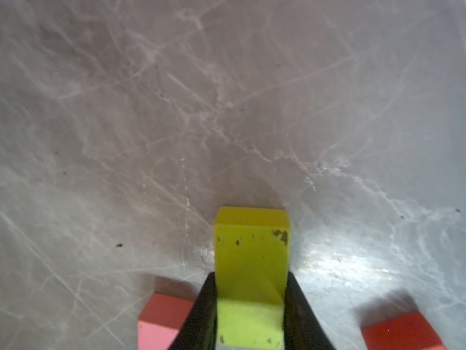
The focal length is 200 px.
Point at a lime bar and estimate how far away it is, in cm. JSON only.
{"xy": [250, 231], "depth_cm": 7.5}
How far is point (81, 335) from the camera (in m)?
0.12
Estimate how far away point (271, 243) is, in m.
0.07
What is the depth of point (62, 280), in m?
0.11
